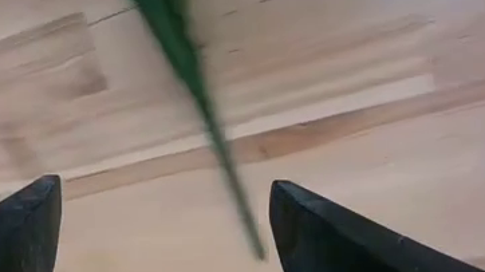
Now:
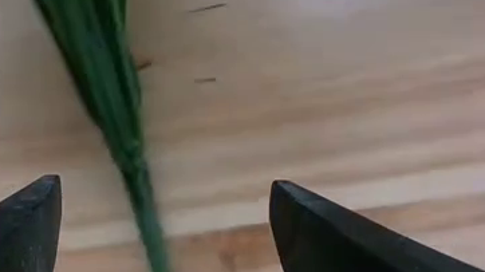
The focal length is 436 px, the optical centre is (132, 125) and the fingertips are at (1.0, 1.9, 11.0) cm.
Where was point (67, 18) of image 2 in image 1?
[162, 27]
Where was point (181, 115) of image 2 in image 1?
[225, 70]
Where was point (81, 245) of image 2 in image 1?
[182, 149]
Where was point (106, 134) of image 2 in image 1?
[188, 85]
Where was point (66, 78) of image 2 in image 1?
[165, 58]
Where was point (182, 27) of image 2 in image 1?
[218, 24]
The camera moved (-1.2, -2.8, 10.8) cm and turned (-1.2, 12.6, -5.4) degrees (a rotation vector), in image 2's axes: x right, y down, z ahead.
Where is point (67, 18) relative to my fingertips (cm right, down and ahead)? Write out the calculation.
In image 1: (162, 27)
Lens distortion: small
Corrected for the turn = (162, 27) rotated by (1.2, -12.6, 5.4) degrees = (75, 15)
Parallax in x = 75 − 67 = 8 px, too small to triangulate
Depth ≈ 10.3 cm
Right of the camera = (x − centre x) × depth / focal length = (67 − 132) × 10.3 / 436 = -1.5 cm
Down from the camera = (y − centre y) × depth / focal length = (18 − 125) × 10.3 / 436 = -2.5 cm
From the fingertips = (right, down, depth) − fingertips = (-1.5, -2.5, 10.3) − (1.0, 1.9, 11.0) = (-2.5, -4.4, -0.7) cm
Between the fingers? no
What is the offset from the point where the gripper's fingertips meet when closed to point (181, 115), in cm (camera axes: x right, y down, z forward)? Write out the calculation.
In image 1: (225, 70)
Lens distortion: small
Corrected for the turn = (225, 70) rotated by (1.2, -12.6, 5.4) degrees = (133, 66)
Parallax in y = 66 − 115 = -49 px
Pixels from centre = 66 − 125 = -59 px
Depth = (focal length × move down − pixels from centre × move ahead) / parallax = (436 × (-2.8) − (-59) × 10.8) / (-49) = (-1220.8 − (-637.2)) / (-49) = -583.6 / (-49) = 11.9 cm
Right of the camera = (x − centre x) × depth / focal length = (181 − 132) × 11.9 / 436 = 1.3 cm
Down from the camera = (y − centre y) × depth / focal length = (115 − 125) × 11.9 / 436 = -0.3 cm
From the fingertips = (right, down, depth) − fingertips = (1.3, -0.3, 11.9) − (1.0, 1.9, 11.0) = (0.3, -2.2, 0.9) cm
Between the fingers? no
